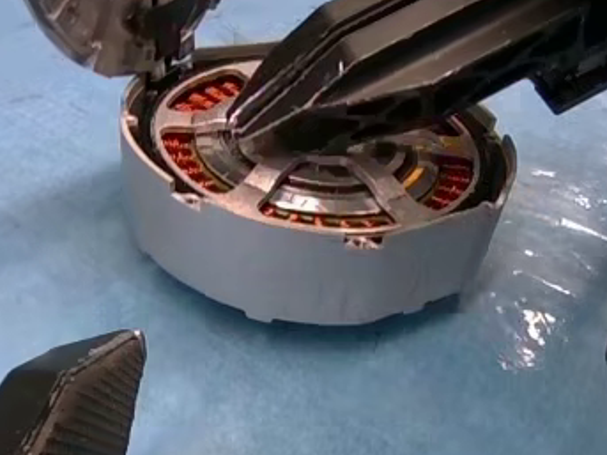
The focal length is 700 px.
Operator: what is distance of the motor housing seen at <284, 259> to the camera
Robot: 0.137 m
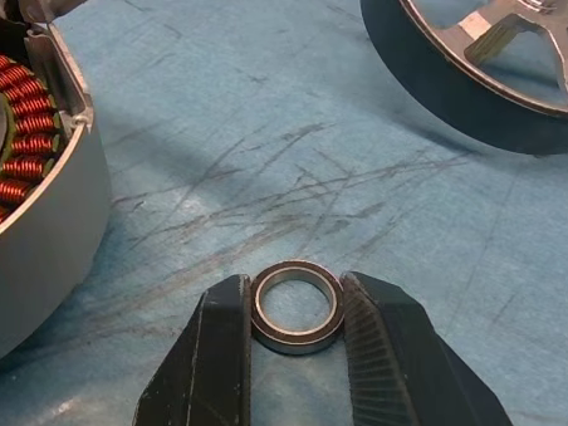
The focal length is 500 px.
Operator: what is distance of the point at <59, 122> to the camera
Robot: 0.097 m
